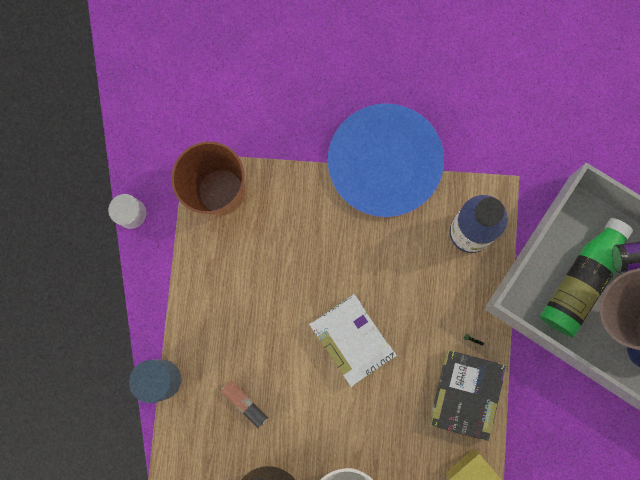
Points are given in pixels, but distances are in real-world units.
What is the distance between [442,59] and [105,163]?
110.0cm

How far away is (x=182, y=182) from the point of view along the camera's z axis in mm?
932

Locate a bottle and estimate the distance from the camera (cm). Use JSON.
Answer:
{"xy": [478, 223], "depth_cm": 83.0}

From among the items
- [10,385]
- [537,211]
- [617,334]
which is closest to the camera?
[617,334]

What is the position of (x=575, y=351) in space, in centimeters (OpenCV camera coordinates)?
(31.1, 13.6, 93.2)

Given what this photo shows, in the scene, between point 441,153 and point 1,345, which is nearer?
point 441,153

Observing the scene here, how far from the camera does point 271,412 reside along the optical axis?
0.95 m

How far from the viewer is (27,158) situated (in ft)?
6.14

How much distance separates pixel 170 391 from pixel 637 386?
0.56m

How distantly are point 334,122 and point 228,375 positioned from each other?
1.149 feet

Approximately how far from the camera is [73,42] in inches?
75.06

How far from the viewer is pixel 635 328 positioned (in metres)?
0.89

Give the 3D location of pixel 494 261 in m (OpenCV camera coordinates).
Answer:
(0.218, 0.027, 0.956)

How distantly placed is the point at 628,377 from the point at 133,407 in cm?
119.1

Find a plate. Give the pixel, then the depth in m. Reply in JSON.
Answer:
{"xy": [385, 160], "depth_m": 0.978}

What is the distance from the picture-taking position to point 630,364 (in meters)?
0.93

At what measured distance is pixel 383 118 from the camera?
978mm

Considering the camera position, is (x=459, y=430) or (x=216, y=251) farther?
(x=216, y=251)

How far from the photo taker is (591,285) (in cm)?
89.7
